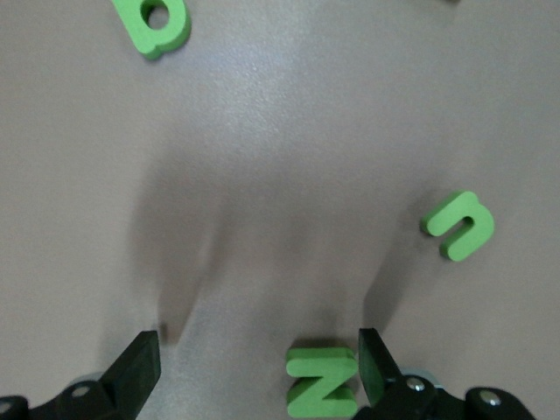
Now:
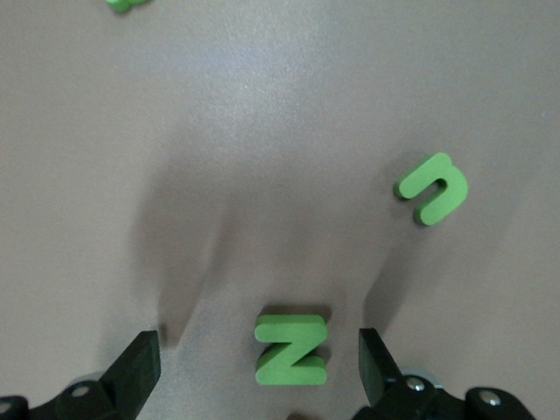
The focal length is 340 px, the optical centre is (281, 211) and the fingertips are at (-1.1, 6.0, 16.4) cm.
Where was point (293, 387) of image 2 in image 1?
[323, 417]
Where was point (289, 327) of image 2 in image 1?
[319, 362]
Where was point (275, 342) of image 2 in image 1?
[306, 376]
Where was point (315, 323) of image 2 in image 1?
[345, 357]
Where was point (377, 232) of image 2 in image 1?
[404, 267]
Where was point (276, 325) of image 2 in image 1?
[307, 360]
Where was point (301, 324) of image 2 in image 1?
[331, 358]
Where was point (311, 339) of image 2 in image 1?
[342, 372]
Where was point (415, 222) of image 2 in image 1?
[441, 257]
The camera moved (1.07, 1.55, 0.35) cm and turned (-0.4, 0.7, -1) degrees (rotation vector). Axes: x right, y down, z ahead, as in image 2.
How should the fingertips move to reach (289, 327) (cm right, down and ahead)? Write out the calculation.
Match in image 1: (319, 362)
Lens distortion: small
Corrected for the turn = (319, 362) rotated by (0.4, -0.7, 1) degrees = (312, 360)
Disparity in y = 360 - 327 = 33 px
Pixels from centre = 360 - 211 = 149 px
Depth = (focal length * move down - pixels from centre * move ahead) / disparity = (340 * 1.55 - 149 * 0.35) / 33 = (527 - 52.15) / 33 = 474.85 / 33 = 14.4 cm
Right of the camera = (x - centre x) * depth / focal length = (289 - 281) * 14.4 / 340 = 0.3 cm
Down from the camera = (y - centre y) * depth / focal length = (327 - 211) * 14.4 / 340 = 4.9 cm
Offset = (right, down, depth) - fingertips = (0.3, 4.9, 14.4) - (-1.1, 6.0, 16.4) = (1.4, -1.1, -2.0) cm
Between the fingers? maybe
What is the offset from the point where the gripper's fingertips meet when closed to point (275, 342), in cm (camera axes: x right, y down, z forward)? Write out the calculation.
Match in image 1: (306, 376)
Lens distortion: small
Corrected for the turn = (306, 376) rotated by (0.4, -0.7, 1) degrees = (299, 373)
Disparity in y = 373 - 342 = 31 px
Pixels from centre = 373 - 211 = 162 px
Depth = (focal length * move down - pixels from centre * move ahead) / disparity = (340 * 1.55 - 162 * 0.35) / 31 = (527 - 56.7) / 31 = 470.3 / 31 = 15.2 cm
Right of the camera = (x - centre x) * depth / focal length = (275 - 281) * 15.2 / 340 = -0.3 cm
Down from the camera = (y - centre y) * depth / focal length = (342 - 211) * 15.2 / 340 = 5.9 cm
Offset = (right, down, depth) - fingertips = (-0.3, 5.9, 15.2) - (-1.1, 6.0, 16.4) = (0.8, -0.1, -1.2) cm
Between the fingers? yes
